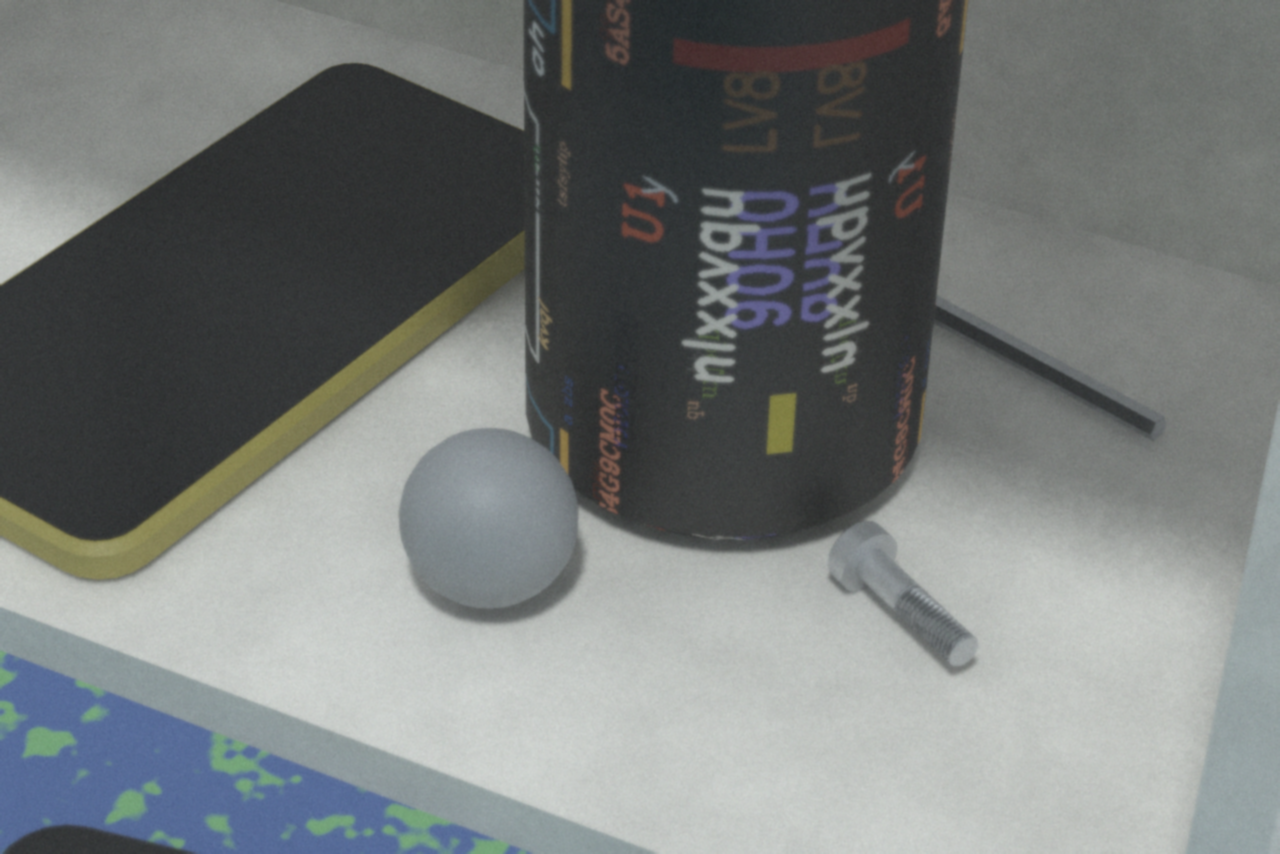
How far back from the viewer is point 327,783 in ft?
1.518

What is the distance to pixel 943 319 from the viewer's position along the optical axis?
1.759 feet

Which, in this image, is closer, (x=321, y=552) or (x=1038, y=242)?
(x=321, y=552)

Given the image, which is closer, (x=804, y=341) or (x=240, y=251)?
(x=804, y=341)

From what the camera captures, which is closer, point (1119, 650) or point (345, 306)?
point (1119, 650)

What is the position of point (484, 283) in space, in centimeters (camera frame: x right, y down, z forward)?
(-2.9, -2.6, 53.7)

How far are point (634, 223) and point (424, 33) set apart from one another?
0.172 metres

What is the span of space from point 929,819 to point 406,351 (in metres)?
0.138

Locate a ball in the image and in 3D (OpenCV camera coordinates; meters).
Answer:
[488, 518], at (-0.024, 0.014, 0.459)

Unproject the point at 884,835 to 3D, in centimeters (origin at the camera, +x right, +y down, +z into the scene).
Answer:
(3.7, 6.2, 44.3)

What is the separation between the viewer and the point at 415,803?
458 millimetres

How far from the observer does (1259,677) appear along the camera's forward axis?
365mm

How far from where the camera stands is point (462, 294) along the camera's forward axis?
20.97 inches

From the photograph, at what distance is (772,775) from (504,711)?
4.4cm

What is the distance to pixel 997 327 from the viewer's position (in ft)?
1.746

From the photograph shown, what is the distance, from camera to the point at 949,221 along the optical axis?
0.565 meters

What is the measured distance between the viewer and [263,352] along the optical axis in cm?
51.6

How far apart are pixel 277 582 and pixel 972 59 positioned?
0.556ft

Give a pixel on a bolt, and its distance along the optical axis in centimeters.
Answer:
(878,571), 47.6 centimeters
